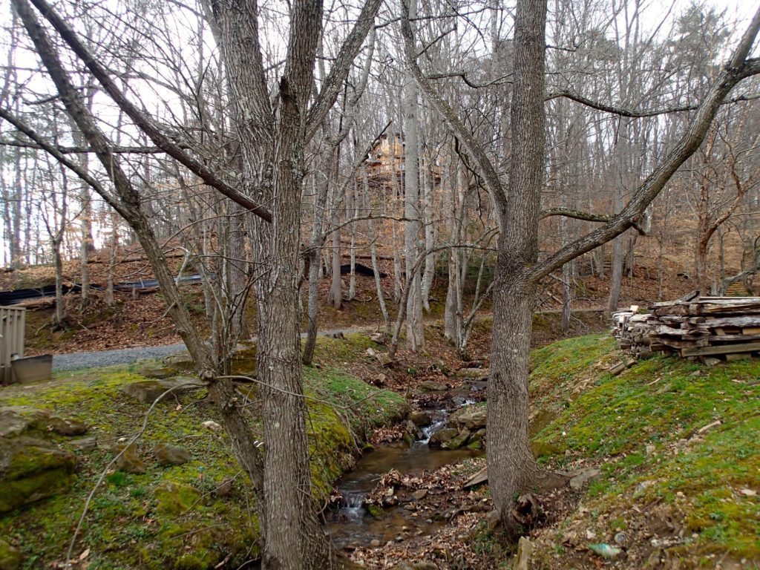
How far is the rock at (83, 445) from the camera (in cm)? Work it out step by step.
Edges: (71, 445), (96, 440)
Physical size ≈ 29.2 cm
Size in pixels = sqrt((96 - 71)^2 + (445 - 440)^2) = 25 px
Focal length ≈ 420 px
Depth = focal length * physical size / size in pixels = 420 * 29.2 / 25 = 490.6 cm
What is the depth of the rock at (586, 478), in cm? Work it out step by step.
Edges: (571, 488), (598, 469)
Physical size ≈ 38.8 cm
Size in pixels = sqrt((598 - 571)^2 + (488 - 469)^2) = 33 px
Depth = focal length * physical size / size in pixels = 420 * 38.8 / 33 = 493.8 cm
